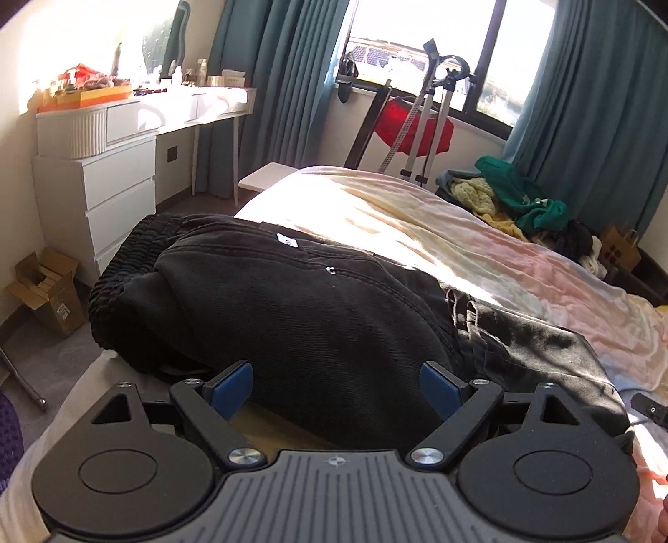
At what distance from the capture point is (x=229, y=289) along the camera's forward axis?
0.732 feet

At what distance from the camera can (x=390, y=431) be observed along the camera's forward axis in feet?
0.72

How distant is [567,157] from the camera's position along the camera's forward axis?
138.5 cm

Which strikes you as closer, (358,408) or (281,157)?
(358,408)

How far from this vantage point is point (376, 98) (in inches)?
36.59

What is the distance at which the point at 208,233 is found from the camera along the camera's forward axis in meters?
0.26

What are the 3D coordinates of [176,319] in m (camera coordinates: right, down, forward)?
(-0.116, 0.018, 0.202)

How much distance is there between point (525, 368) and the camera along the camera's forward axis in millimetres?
308

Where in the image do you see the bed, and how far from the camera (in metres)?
(480, 251), 0.610 metres

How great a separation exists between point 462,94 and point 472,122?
0.19 metres

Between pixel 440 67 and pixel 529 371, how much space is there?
4.213 feet

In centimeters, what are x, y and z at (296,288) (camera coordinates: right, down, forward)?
(-3.4, -0.4, 25.1)

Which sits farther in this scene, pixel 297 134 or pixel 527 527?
pixel 297 134

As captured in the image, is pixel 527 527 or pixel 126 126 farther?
pixel 126 126

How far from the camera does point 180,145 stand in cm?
161.8

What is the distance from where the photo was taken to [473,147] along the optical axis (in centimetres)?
161.9

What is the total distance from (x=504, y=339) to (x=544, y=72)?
5.800ft

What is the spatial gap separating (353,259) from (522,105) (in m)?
1.94
